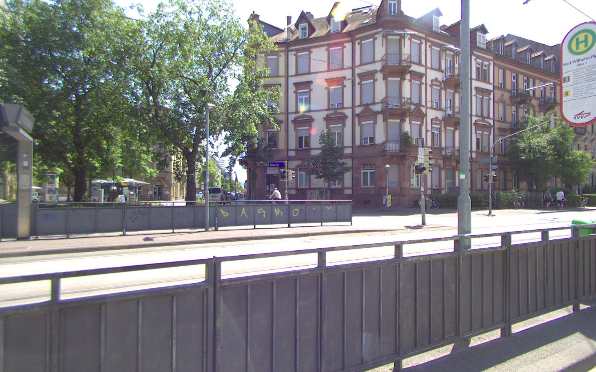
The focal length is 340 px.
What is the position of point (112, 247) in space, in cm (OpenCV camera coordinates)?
(-459, 147, 840)

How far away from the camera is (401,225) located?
13.6 metres

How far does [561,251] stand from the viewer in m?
3.87

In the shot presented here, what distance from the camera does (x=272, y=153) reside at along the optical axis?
34316 mm

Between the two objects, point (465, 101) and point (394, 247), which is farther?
point (394, 247)

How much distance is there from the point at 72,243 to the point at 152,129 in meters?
11.3

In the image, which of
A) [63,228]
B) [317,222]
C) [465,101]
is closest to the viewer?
[465,101]

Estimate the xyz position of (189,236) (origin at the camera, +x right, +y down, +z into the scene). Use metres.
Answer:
(-3.04, 1.37, 9.50)

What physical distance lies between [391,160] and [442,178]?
6.59m

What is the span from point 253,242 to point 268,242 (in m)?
0.42

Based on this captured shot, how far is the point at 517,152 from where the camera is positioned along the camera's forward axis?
1305 inches

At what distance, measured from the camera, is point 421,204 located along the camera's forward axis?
1537 centimetres

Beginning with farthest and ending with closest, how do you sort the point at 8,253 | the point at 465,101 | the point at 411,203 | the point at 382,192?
the point at 411,203
the point at 382,192
the point at 8,253
the point at 465,101

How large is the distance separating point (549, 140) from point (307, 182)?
23.6 metres

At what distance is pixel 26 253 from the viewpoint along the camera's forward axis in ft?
24.9

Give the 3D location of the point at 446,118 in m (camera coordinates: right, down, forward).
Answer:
(14.20, -6.18, 32.75)

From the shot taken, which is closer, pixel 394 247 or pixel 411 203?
pixel 394 247

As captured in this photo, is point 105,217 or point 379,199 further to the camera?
point 379,199

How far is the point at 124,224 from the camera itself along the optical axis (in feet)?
33.9

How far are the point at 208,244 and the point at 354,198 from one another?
23620 mm

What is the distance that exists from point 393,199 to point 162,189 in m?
48.9

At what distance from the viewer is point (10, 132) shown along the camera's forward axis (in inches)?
328

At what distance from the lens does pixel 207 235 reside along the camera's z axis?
968 cm
